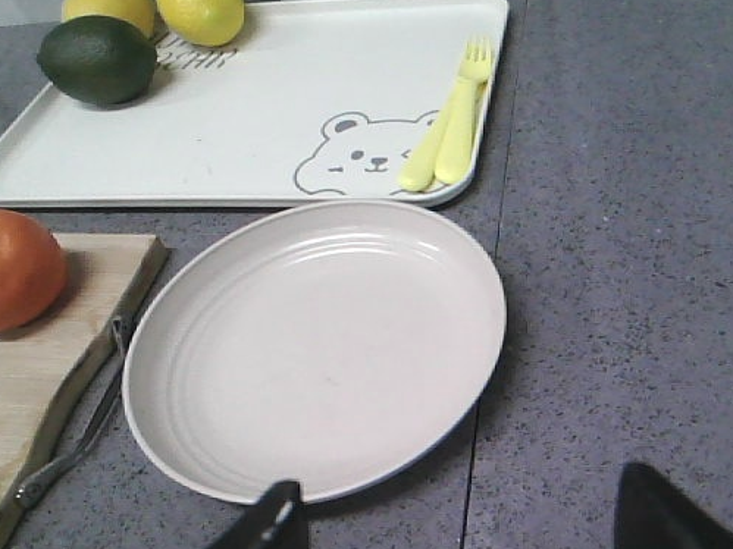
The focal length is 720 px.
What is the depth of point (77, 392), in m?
0.395
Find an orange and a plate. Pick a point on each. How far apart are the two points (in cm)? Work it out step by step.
Orange: at (27, 257), depth ≈ 39.9 cm
Plate: at (323, 344), depth ≈ 39.8 cm
Difference in the image plane ≈ 16.8 cm
Depth difference = 39.9 - 39.8 = 0.1 cm
Distance = sqrt(difference in the image plane^2 + depth difference^2) = sqrt(16.8^2 + 0.1^2) = 16.8 cm
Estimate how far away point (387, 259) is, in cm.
42.9
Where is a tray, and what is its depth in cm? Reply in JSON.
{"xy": [259, 121], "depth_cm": 54.8}
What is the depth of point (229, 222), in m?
0.482
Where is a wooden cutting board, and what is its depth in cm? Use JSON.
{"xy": [43, 363], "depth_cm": 40.2}
